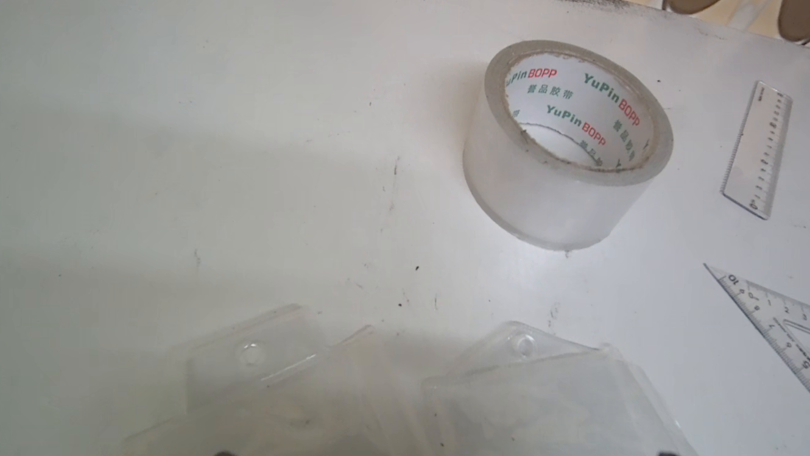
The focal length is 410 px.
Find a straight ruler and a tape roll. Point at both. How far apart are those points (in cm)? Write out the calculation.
Straight ruler: at (751, 174), depth ~ 27.3 cm
Tape roll: at (569, 141), depth ~ 25.4 cm
Gap in the image plane ~ 12.9 cm
Depth gap = 27.3 - 25.4 = 1.9 cm
Distance = sqrt(gap in the image plane**2 + depth gap**2) = sqrt(12.9**2 + 1.9**2) = 13.0 cm
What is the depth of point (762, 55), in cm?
37.4
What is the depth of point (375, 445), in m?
0.14
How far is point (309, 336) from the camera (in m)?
0.16
